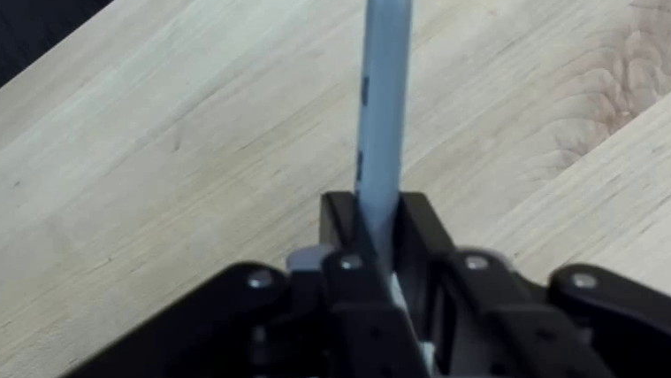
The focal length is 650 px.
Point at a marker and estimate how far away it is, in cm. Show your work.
Position in the image: (385, 99)
Opposite edges: (359, 115), (404, 118)
Span in the image = sqrt((404 - 359)^2 + (118 - 115)^2) = 45 px
Actual span ≈ 1.1 cm
Depth = focal length * actual span / span in the image = 650 * 1.1 / 45 = 15.9 cm
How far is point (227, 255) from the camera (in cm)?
30.4
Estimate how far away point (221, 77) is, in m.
0.309
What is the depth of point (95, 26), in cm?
31.7
